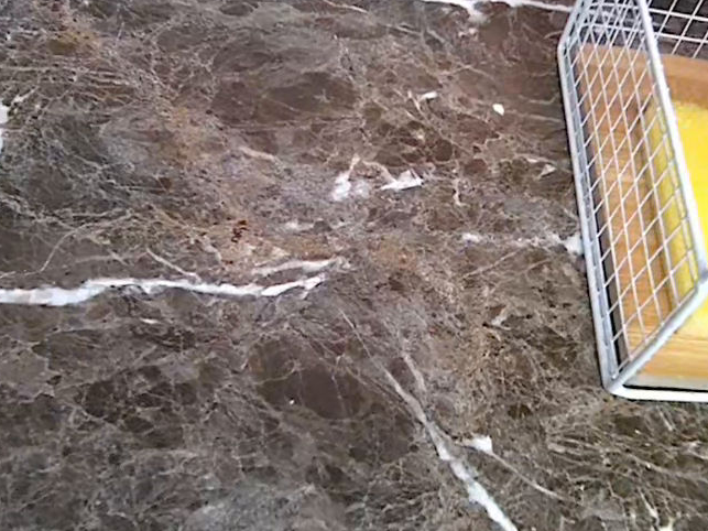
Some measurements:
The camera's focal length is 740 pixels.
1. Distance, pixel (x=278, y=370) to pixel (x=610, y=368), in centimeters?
about 13.9 centimeters
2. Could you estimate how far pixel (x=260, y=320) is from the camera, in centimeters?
about 30.7 centimeters
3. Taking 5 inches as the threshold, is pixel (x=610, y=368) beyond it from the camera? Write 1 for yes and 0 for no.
1
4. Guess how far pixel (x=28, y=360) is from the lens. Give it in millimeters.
about 290 millimeters
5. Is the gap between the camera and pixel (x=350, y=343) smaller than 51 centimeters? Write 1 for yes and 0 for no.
1
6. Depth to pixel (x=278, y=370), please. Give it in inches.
about 11.7 inches
